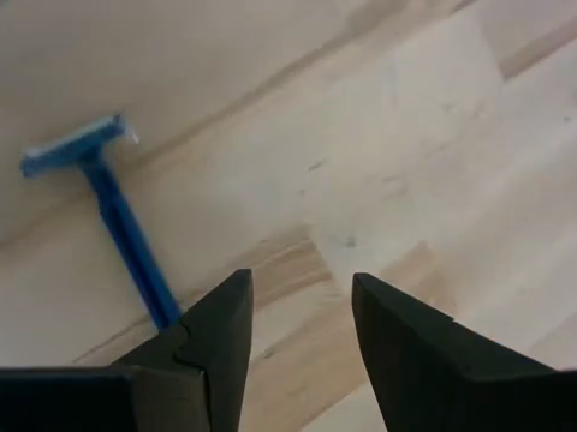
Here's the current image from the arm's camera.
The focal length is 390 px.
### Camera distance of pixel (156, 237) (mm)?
~162 mm

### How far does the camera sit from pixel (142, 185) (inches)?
~6.2 in

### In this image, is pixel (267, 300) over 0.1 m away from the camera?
yep

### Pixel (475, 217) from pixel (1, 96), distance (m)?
~0.220 m

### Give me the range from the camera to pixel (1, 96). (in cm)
~14.2 cm

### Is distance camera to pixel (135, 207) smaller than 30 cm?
yep

